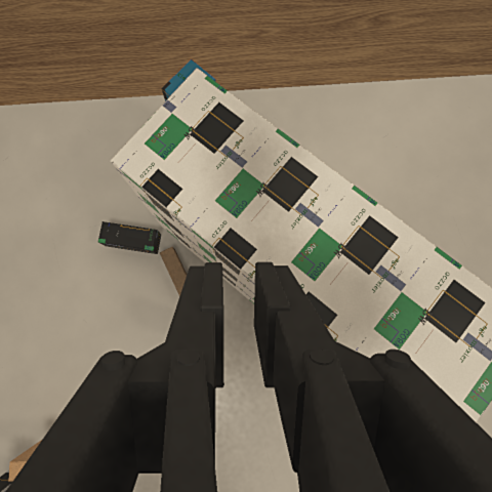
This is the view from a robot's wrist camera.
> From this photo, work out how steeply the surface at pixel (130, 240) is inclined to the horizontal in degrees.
1
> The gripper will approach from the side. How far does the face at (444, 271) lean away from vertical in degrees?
90
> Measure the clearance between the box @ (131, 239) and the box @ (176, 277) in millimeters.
5
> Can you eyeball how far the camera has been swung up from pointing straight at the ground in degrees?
11
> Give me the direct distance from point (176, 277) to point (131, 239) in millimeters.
59
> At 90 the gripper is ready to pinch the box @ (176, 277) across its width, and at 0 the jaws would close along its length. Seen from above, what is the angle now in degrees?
64
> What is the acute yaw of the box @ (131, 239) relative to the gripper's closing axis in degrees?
9
